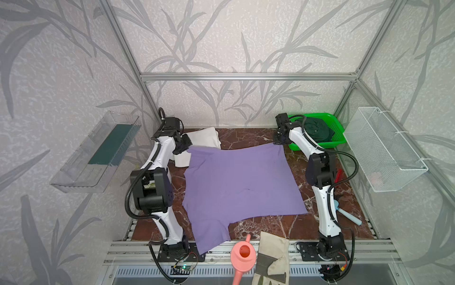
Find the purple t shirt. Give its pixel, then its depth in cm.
(220, 189), 92.3 cm
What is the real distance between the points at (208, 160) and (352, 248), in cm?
80.6
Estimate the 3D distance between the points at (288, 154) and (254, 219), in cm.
46.0
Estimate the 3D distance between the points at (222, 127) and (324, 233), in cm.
88.5
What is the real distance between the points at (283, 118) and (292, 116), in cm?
10.1
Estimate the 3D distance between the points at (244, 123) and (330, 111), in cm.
60.2
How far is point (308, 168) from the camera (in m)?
0.66
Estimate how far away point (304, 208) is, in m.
0.89
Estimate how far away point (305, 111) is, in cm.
120.2
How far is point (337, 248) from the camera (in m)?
0.66
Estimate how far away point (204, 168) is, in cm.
103.0
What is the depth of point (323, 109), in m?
1.19
